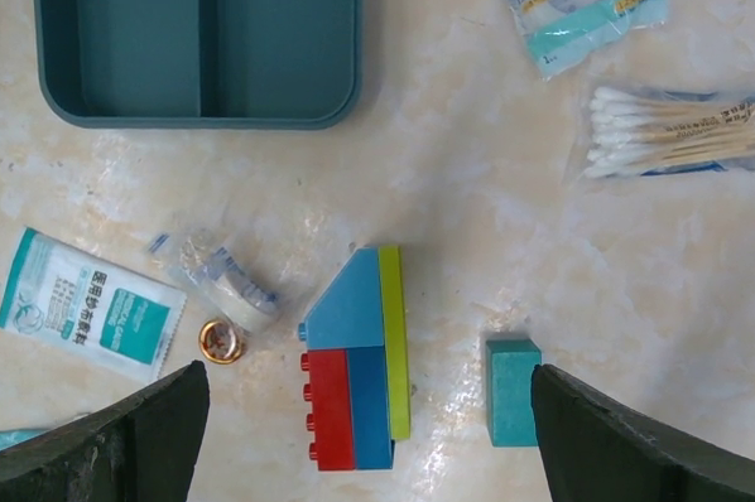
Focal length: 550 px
Q: If the camera had to dodge the small teal block at pixel 514,356, which way should it dodge, left or right?
A: Left
Q: If this photo were flipped vertically, would the small teal block at pixel 514,356 appear on the right or left side of the gripper?
A: Right
